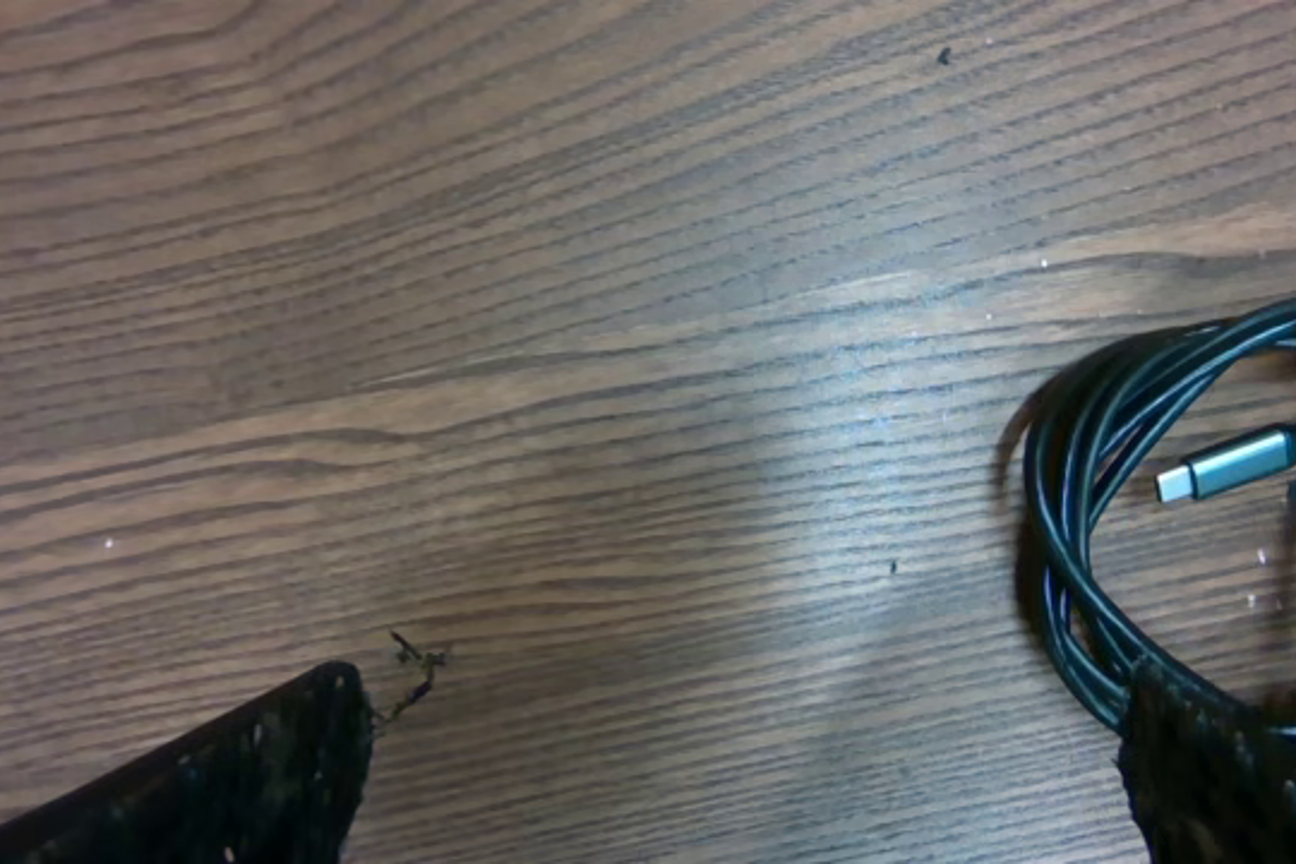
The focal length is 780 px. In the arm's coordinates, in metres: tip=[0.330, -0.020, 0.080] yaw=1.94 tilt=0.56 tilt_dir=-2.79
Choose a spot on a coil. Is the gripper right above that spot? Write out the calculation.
Coil: pixel (1285, 529)
Where the gripper would land: (746, 614)
Error right in the image ≈ 0.130 m
Error up in the image ≈ 0.021 m
Image right, in the arm's axes = (cos(yaw), sin(yaw)) = (cos(1.94), sin(1.94)) = (-0.361, 0.933)
Image up, in the arm's axes = (-sin(yaw), cos(yaw)) = (-0.933, -0.361)
Move = error right × image right + error up × image up = 0.130 × (-0.361, 0.933) + 0.021 × (-0.933, -0.361) = (-0.067, 0.114) m
Target = tip + move = (0.330, -0.020) + (-0.067, 0.114) = (0.263, 0.094) m
Distance to move = √((-0.067)² + 0.114²) = 0.132 m
Lined up (within 0.02 m)? 0.132 ≥ 0.02, so no
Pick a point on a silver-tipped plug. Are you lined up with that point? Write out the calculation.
Silver-tipped plug: pixel (1222, 469)
Where the gripper would land: (746, 614)
Error right in the image ≈ 0.105 m
Error up in the image ≈ 0.035 m
Image right, in the arm's axes = (cos(yaw), sin(yaw)) = (cos(1.94), sin(1.94)) = (-0.361, 0.933)
Image up, in the arm's axes = (-sin(yaw), cos(yaw)) = (-0.933, -0.361)
Move = error right × image right + error up × image up = 0.105 × (-0.361, 0.933) + 0.035 × (-0.933, -0.361) = (-0.071, 0.085) m
Target = tip + move = (0.330, -0.020) + (-0.071, 0.085) = (0.259, 0.065) m
Distance to move = √((-0.071)² + 0.085²) = 0.111 m
Lined up (within 0.02 m)? 0.111 ≥ 0.02, so no
